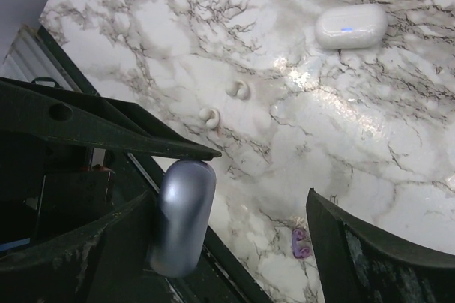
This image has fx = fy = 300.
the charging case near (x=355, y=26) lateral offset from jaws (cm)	right: 11.4
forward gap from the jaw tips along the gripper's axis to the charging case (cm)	19.0
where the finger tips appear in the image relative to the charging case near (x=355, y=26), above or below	below
